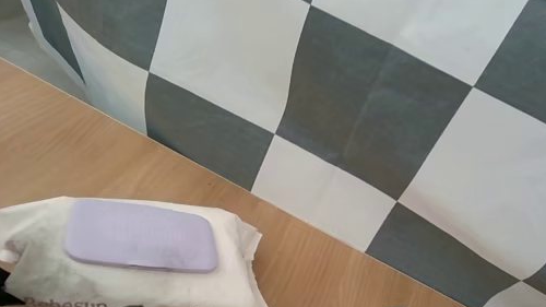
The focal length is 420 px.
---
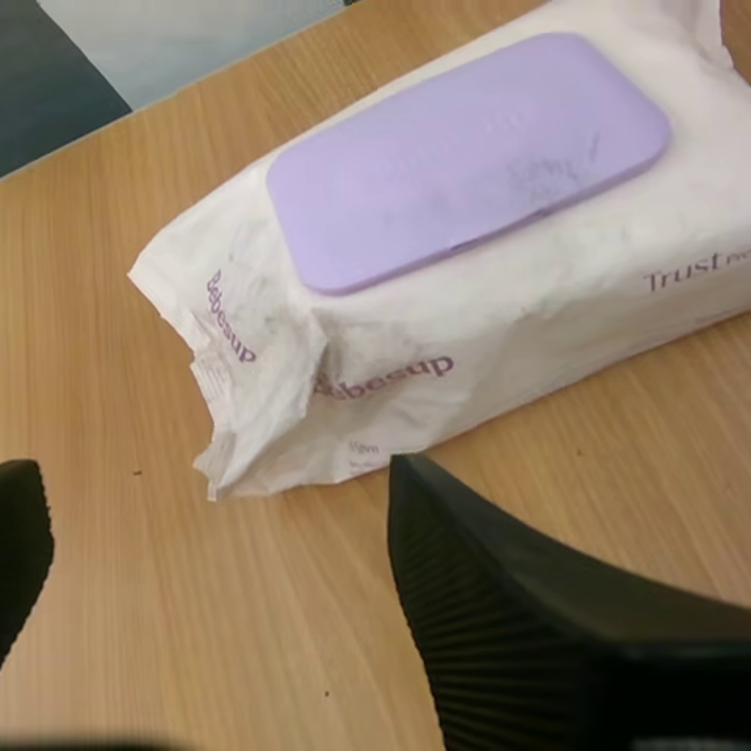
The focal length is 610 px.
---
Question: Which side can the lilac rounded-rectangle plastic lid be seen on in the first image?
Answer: left

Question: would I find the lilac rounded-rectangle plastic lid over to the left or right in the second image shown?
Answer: right

